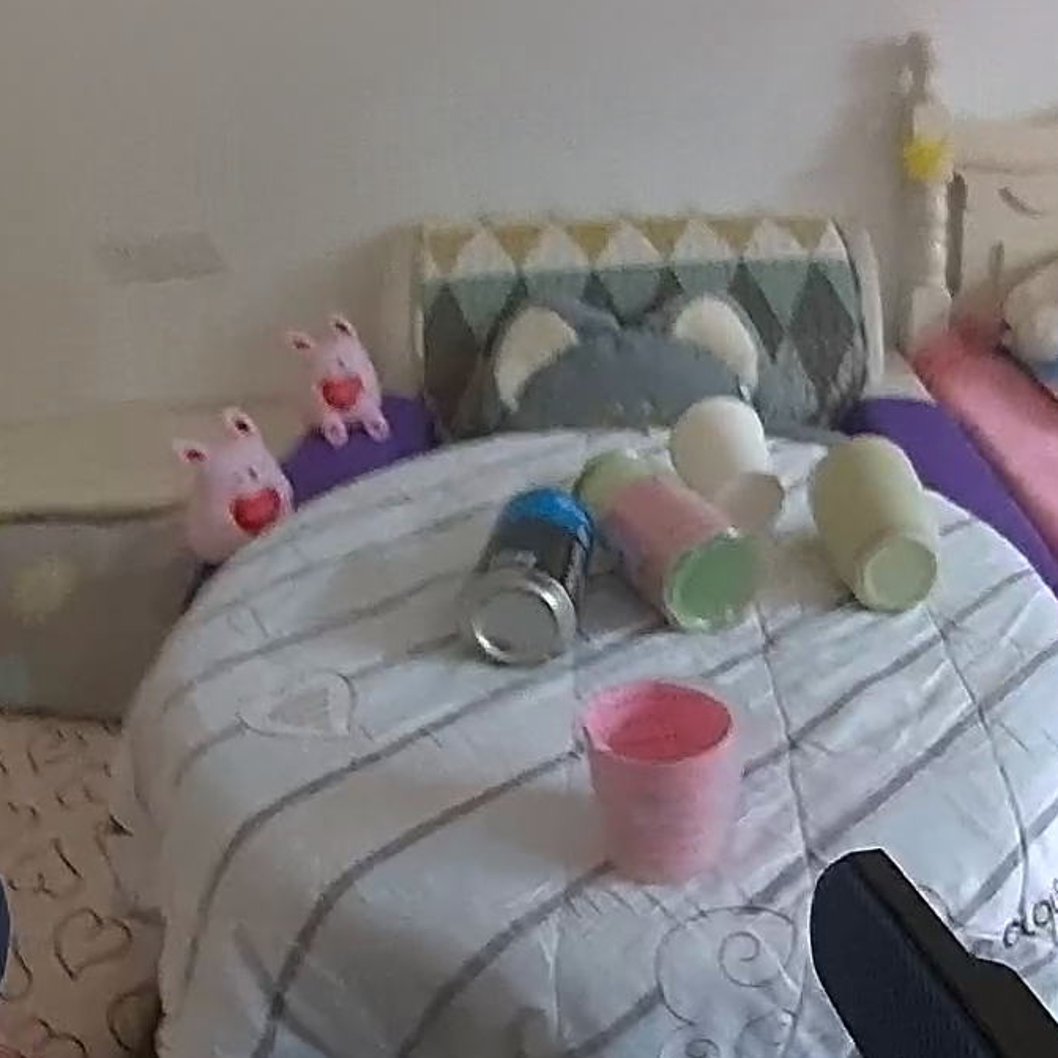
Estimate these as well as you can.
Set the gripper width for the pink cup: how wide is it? Roughly 58 mm
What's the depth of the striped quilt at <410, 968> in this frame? Roughly 390 mm
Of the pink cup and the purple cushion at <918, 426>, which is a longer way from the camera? The purple cushion
